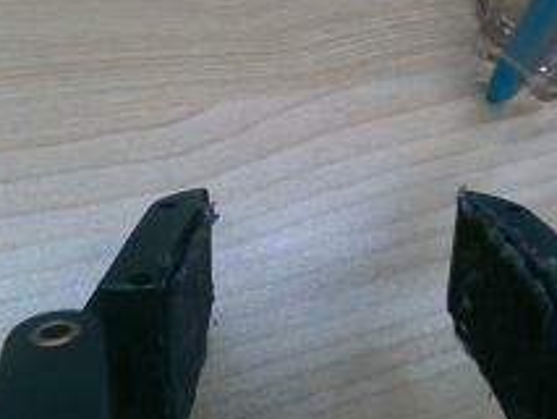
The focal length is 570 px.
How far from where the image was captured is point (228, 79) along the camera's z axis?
0.152 meters

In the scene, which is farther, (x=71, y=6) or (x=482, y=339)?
(x=71, y=6)

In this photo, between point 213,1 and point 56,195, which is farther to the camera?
point 213,1

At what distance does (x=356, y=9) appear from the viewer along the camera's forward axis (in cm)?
17.3

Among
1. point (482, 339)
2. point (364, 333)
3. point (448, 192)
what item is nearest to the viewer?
point (482, 339)

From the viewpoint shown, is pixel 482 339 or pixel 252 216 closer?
pixel 482 339

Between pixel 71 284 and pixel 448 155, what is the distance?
97 millimetres

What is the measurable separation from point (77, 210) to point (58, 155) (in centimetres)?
1.6

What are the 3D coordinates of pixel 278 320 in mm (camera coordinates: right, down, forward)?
(0, 23, 119)

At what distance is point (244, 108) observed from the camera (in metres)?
0.148

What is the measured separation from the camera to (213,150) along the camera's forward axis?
14.0cm

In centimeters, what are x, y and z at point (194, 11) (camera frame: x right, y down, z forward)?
(-2.4, -5.7, 16.4)

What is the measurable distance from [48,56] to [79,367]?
11.1cm

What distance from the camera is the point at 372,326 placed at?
121mm

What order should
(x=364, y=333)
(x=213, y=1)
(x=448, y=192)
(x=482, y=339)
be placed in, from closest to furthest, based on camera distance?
(x=482, y=339)
(x=364, y=333)
(x=448, y=192)
(x=213, y=1)

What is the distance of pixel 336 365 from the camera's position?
116 mm

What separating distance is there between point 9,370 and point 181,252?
0.095 ft

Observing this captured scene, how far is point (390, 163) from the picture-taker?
0.144 m

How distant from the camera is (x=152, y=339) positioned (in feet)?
0.241

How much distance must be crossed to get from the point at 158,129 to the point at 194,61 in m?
0.025

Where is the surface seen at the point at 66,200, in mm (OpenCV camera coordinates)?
(-48, -2, 128)

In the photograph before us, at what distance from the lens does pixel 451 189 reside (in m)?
0.142

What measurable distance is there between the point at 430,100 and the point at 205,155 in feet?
0.213
